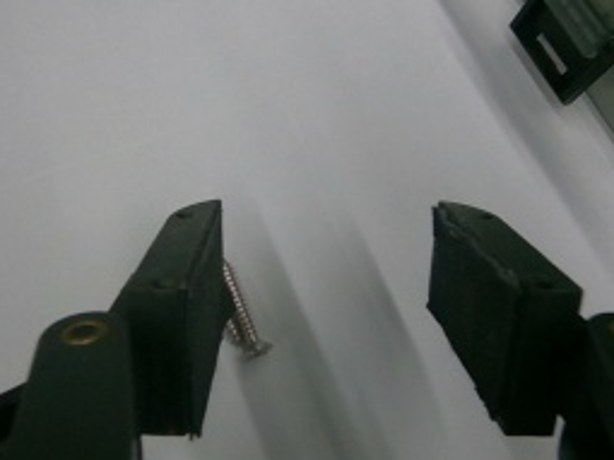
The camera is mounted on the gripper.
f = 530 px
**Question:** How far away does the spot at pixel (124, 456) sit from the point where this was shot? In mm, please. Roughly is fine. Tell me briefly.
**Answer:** The estimated depth of the spot at pixel (124, 456) from the camera is 49 mm.

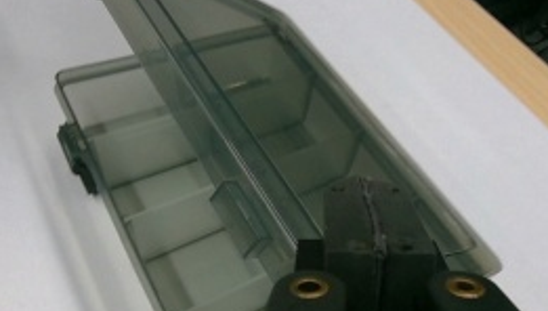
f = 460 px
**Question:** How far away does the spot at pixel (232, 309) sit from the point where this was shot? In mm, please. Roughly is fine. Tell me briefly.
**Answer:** The estimated depth of the spot at pixel (232, 309) from the camera is 194 mm.

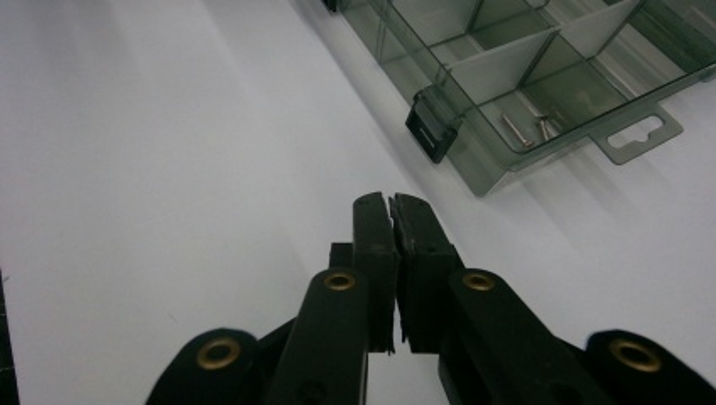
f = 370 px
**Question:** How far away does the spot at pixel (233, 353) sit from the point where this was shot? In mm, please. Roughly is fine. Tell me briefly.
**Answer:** The estimated depth of the spot at pixel (233, 353) from the camera is 57 mm.

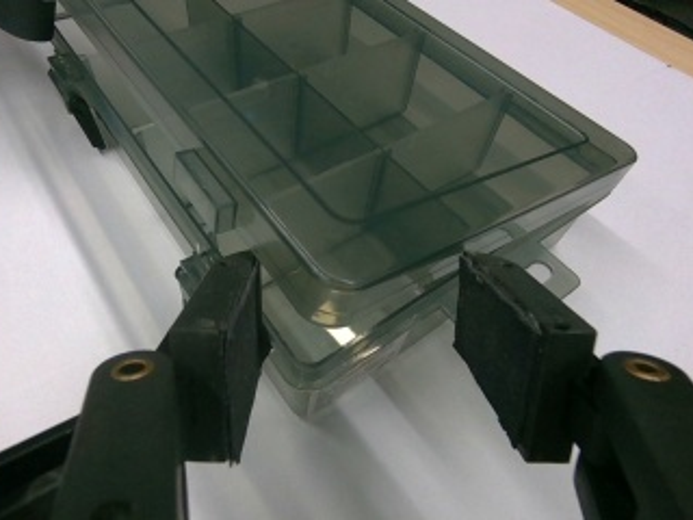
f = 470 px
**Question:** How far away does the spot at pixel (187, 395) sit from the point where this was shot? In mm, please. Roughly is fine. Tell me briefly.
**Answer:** The estimated depth of the spot at pixel (187, 395) from the camera is 70 mm.

